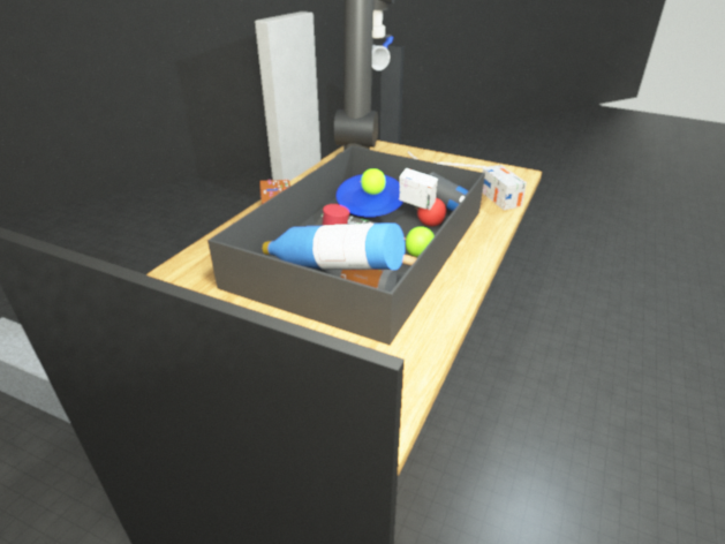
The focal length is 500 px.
Prompt: Along the viewing direction, how far away is the box located at (x=504, y=187)?
[A] 9.1 feet
[B] 4.5 feet
Response: [B]

Prompt: More than 9.5 feet between the camera and the plate located at (x=367, y=201)?
[A] Yes
[B] No
Response: [B]

Prompt: Range to the bottle located at (x=341, y=247)?
[A] 6.7 feet
[B] 1.5 feet
[C] 3.1 feet
Response: [C]

Prompt: Give me the range from the camera to the cylinder located at (x=334, y=216).
[A] 5.1 feet
[B] 3.5 feet
Response: [B]

Prompt: Estimate the distance from the camera to the point at (x=50, y=529).
[A] 4.7 feet
[B] 2.3 feet
Response: [A]

Prompt: distance camera the point at (x=378, y=153)
[A] 4.7 feet
[B] 15.1 feet
[C] 8.4 feet
[D] 2.6 feet
Response: [A]

Prompt: Depth estimate for the point at (x=414, y=239), please.
[A] 6.7 feet
[B] 3.7 feet
Response: [B]

Prompt: Find the distance between the point at (x=463, y=467) and the camera.
[A] 5.1 feet
[B] 7.2 feet
Response: [A]

